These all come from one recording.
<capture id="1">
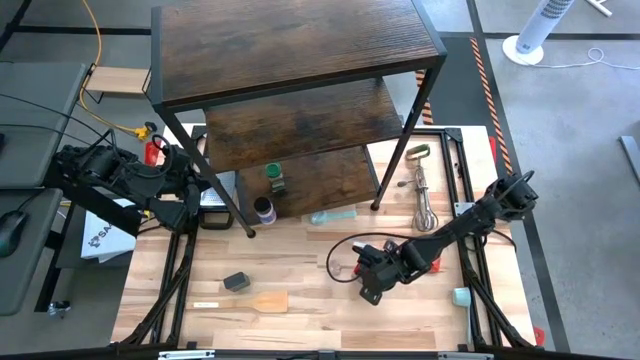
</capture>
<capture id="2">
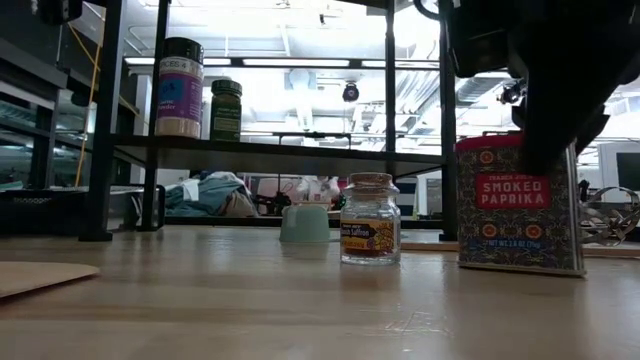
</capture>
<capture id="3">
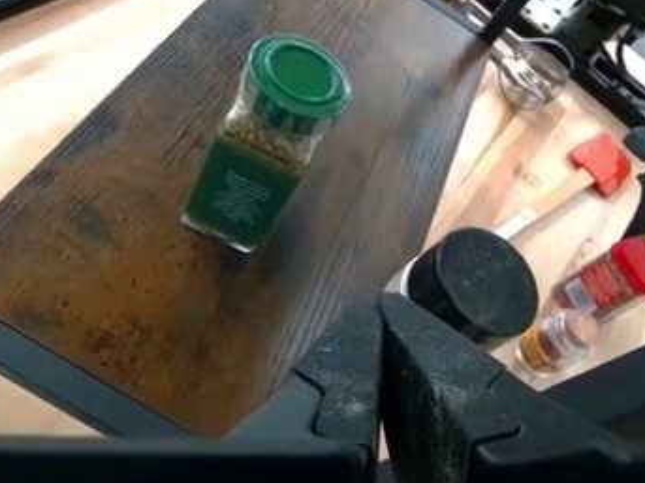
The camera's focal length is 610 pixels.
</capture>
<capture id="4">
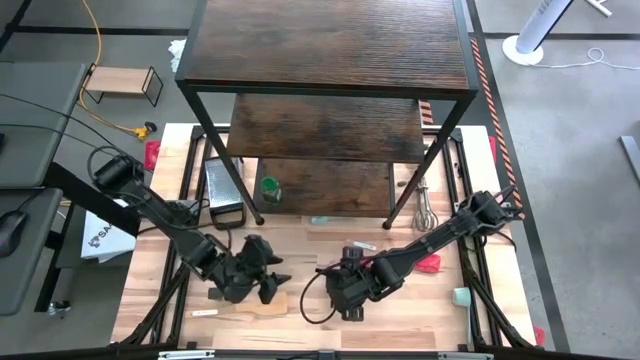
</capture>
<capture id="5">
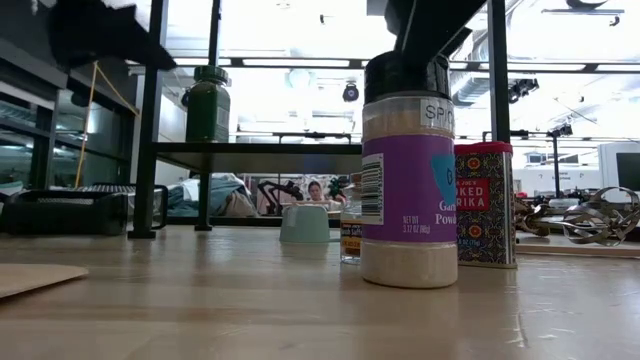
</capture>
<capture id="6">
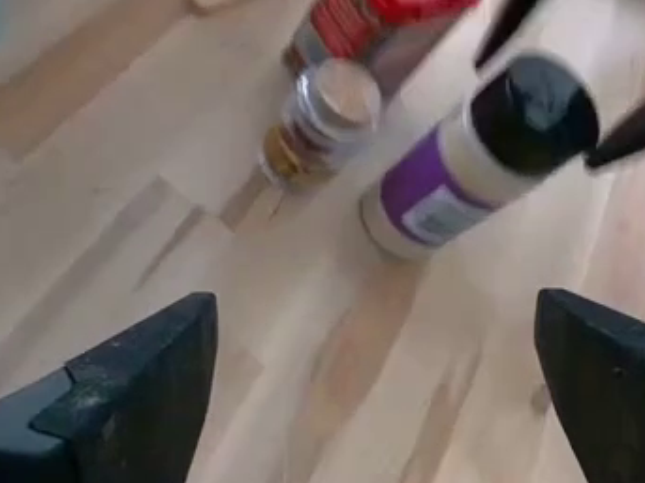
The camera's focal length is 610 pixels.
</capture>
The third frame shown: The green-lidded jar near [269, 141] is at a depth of 249 millimetres.
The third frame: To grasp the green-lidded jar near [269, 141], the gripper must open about 41 millimetres.
